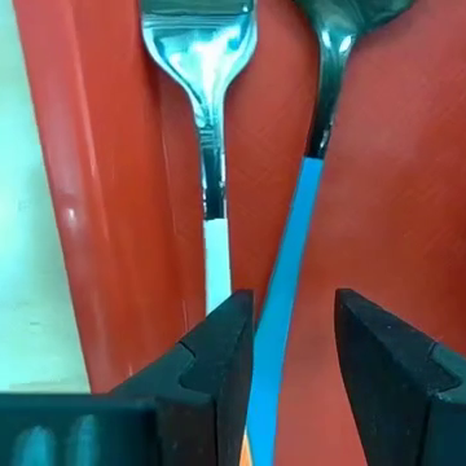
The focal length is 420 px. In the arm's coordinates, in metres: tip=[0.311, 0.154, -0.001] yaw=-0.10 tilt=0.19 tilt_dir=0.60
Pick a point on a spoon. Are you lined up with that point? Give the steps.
Spoon: pixel (342, 20)
Spot straight below the gripper: (293, 300)
Error right in the picture ≈ 0.011 m
Error up in the picture ≈ 0.071 m
Picture right, in the arm's axes = (cos(yaw), sin(yaw)) = (cos(-0.10), sin(-0.10)) = (0.995, -0.100)
Picture up, in the arm's axes = (-sin(yaw), cos(yaw)) = (0.100, 0.995)
Move = error right · picture right + error up · picture up = 0.011 · (0.995, -0.100) + 0.071 · (0.100, 0.995) = (0.018, 0.070) m
Target = tip + move = (0.311, 0.154) + (0.018, 0.070) = (0.329, 0.224) m
Length of the move = √(0.018² + 0.070²) = 0.072 m
Lined up (within 0.02 m)? 0.072 ≥ 0.02, so no
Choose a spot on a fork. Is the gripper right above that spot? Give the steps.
Fork: pixel (199, 53)
Spot straight below the gripper: (293, 300)
Error right in the picture ≈ -0.023 m
Error up in the picture ≈ 0.063 m
Picture right, in the arm's axes = (cos(yaw), sin(yaw)) = (cos(-0.10), sin(-0.10)) = (0.995, -0.100)
Picture up, in the arm's axes = (-sin(yaw), cos(yaw)) = (0.100, 0.995)
Move = error right · picture right + error up · picture up = -0.023 · (0.995, -0.100) + 0.063 · (0.100, 0.995) = (-0.017, 0.065) m
Target = tip + move = (0.311, 0.154) + (-0.017, 0.065) = (0.294, 0.219) m
Length of the move = √((-0.017)² + 0.065²) = 0.067 m
Lined up (within 0.02 m)? 0.067 ≥ 0.02, so no
